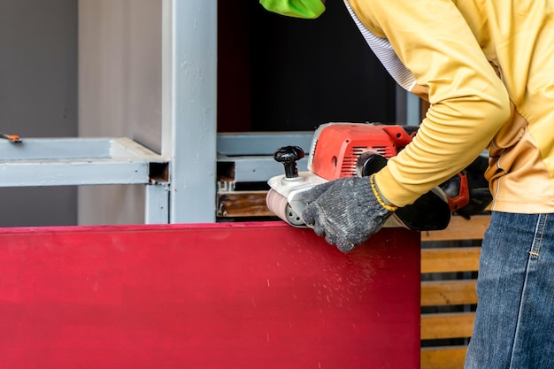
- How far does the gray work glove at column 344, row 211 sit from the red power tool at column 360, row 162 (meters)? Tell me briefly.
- roughly 0.13 m
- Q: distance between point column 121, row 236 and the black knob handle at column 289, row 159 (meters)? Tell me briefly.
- About 0.32 m.
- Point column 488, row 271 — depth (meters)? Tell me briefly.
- I'd say 1.78 m.
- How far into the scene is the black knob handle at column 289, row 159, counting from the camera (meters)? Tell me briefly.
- It's 1.92 m away.
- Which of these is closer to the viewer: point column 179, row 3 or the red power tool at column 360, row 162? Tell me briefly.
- Going with the red power tool at column 360, row 162.
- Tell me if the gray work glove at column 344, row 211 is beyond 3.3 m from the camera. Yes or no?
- no
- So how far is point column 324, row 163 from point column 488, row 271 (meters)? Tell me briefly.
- About 0.37 m, straight-line.
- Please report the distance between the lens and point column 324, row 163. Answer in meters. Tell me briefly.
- Its depth is about 1.97 m.
